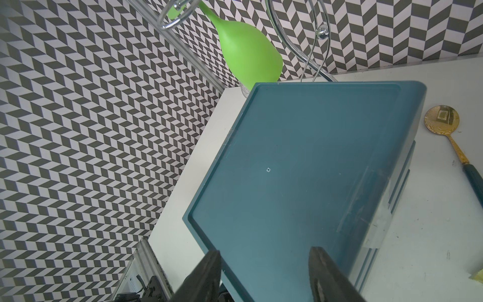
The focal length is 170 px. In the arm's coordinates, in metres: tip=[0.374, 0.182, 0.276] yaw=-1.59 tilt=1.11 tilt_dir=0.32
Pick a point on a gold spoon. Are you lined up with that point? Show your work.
Gold spoon: at (444, 123)
Spot straight below the gripper: (289, 256)
Offset right in the image ~ 0.208 m
Offset up in the image ~ 0.183 m
Image right, in the arm's axes = (cos(yaw), sin(yaw)) = (cos(-1.59), sin(-1.59)) = (-0.019, -1.000)
Image up, in the arm's axes = (-sin(yaw), cos(yaw)) = (1.000, -0.019)
Move = offset right * image right + offset up * image up = 0.208 * (-0.019, -1.000) + 0.183 * (1.000, -0.019) = (0.179, -0.211) m
Goal = tip + move = (0.374, 0.182) + (0.179, -0.211) = (0.553, -0.029) m
Length of the move = sqrt(0.179**2 + (-0.211)**2) = 0.277 m
Lined up (within 0.02 m)? 0.277 >= 0.02, so no
